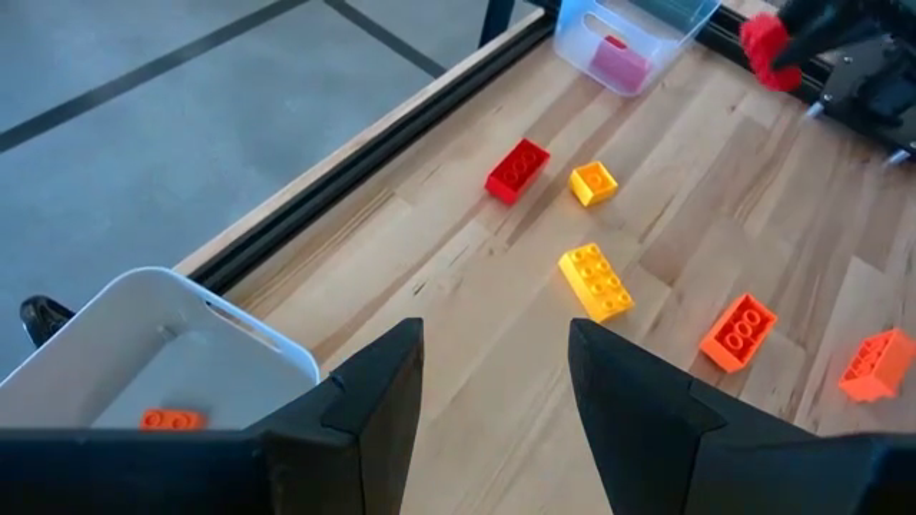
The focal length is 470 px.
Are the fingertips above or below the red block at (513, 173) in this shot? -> below
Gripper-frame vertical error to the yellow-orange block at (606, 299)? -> down 10.3 cm
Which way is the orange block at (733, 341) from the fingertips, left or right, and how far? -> right 21.4 cm
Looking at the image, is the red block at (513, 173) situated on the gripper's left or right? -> right
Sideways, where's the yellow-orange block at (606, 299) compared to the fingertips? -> right 10.7 cm
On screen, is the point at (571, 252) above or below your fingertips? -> above
